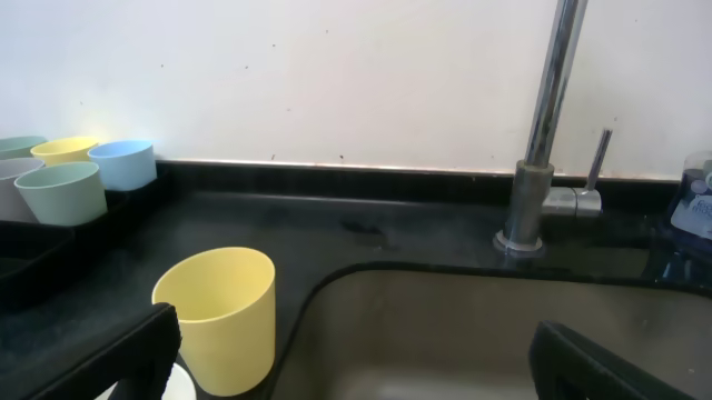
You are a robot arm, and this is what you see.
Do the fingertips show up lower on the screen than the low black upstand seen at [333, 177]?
yes
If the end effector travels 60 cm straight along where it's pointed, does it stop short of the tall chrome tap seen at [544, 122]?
no
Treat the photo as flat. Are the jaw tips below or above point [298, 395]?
above
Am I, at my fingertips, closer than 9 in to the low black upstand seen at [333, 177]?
no
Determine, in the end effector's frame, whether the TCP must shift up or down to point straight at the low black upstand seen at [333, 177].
down
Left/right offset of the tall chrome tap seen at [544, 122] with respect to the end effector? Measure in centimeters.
right by 18.0 cm
